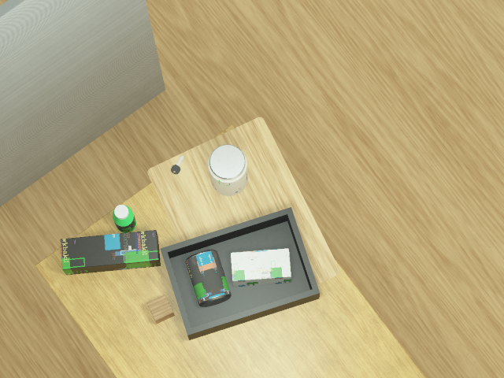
Say the depth of the jar located at (228, 170). I need it in feet.

12.6 ft

Any idea how far the bottle located at (124, 218) is from the jar located at (228, 170), in feet?

0.8 ft

distance from camera to the bottle located at (124, 218), in feet?

12.6 ft

the camera and the surface at (464, 166) less than 30 ft apart? (Y/N)

Y

Find the depth of the surface at (218, 238). I need it in feet.

12.8 ft

